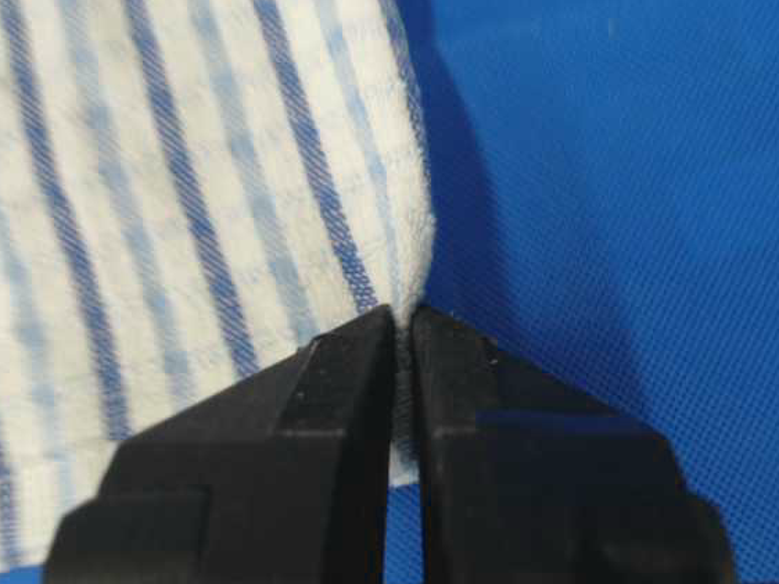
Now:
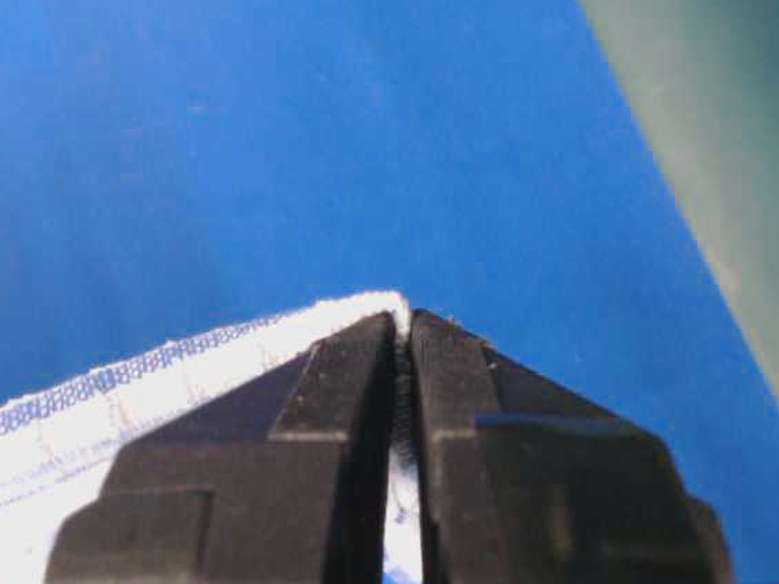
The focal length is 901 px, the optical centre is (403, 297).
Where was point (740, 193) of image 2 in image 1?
out of view
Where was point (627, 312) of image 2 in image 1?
out of view
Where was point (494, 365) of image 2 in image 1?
on the gripper
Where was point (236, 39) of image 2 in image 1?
out of view
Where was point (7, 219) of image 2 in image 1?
out of view
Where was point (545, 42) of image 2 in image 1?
out of view
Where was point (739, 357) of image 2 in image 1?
out of view
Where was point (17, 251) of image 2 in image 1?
out of view
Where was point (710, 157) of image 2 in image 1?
out of view
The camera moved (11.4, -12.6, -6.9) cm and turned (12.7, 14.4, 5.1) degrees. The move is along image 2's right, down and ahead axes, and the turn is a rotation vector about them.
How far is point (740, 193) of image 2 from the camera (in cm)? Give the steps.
In image 1: out of view, so can't triangulate
Depth by eye ≈ 34.6 cm
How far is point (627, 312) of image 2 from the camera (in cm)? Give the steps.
In image 1: out of view, so can't triangulate
Depth by eye ≈ 33.2 cm
